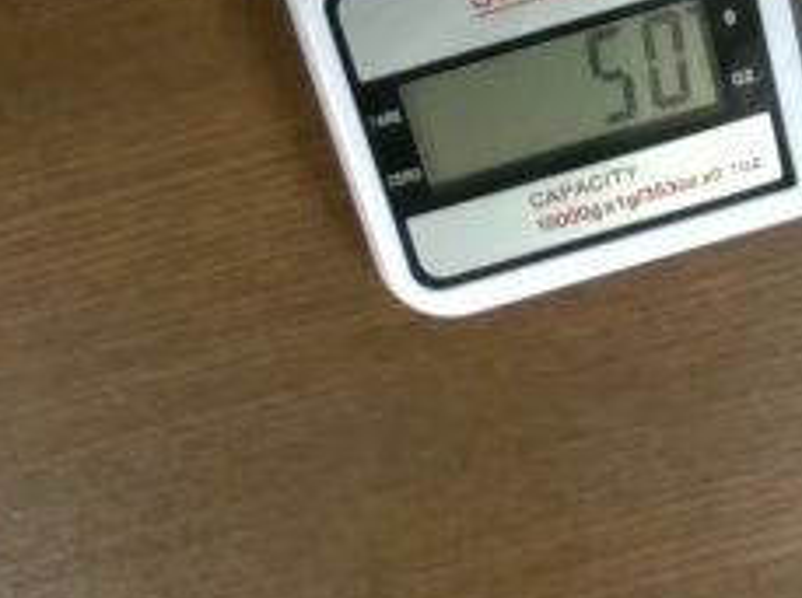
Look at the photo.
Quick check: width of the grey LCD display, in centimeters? 1.7 centimetres
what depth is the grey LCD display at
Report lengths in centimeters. 19.1 centimetres
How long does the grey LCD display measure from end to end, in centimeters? 5.2 centimetres
